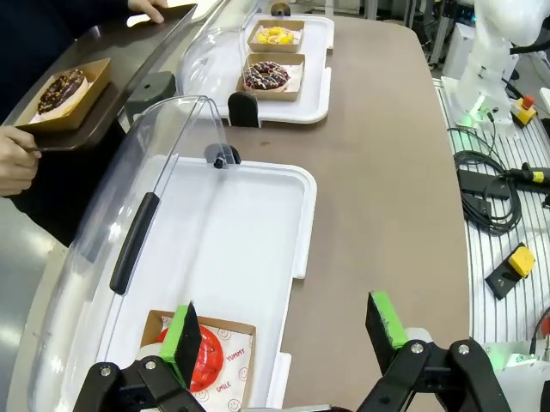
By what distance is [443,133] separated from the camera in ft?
1.803

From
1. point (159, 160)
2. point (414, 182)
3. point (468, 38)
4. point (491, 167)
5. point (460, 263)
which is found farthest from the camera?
point (468, 38)

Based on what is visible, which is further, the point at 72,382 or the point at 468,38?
the point at 468,38

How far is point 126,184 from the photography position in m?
0.305

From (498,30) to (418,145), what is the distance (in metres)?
0.445

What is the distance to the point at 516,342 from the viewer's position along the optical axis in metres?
0.445

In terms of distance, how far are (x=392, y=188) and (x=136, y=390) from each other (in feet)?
1.568

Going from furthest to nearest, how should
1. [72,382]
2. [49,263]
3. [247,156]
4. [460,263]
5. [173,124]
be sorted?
1. [49,263]
2. [247,156]
3. [460,263]
4. [173,124]
5. [72,382]

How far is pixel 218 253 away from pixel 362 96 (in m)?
0.436

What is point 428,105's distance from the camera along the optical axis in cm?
59.3

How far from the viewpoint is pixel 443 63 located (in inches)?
75.05

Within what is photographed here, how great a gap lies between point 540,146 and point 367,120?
0.667 metres

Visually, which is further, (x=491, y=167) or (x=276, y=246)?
(x=491, y=167)

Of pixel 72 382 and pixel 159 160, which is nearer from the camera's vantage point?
pixel 72 382

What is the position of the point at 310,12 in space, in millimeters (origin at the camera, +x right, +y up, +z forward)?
(321, 1759, 2364)

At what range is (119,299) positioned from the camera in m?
0.231

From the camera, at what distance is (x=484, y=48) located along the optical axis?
0.594 meters

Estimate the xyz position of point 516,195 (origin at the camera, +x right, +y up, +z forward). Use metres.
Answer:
(0.607, 0.038, 0.616)

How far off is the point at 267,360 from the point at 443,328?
0.245 metres

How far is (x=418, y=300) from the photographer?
0.393 m

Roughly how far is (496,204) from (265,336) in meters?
0.621

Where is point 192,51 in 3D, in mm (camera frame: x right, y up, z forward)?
(-143, 280, 485)

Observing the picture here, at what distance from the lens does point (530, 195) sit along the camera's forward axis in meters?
0.625
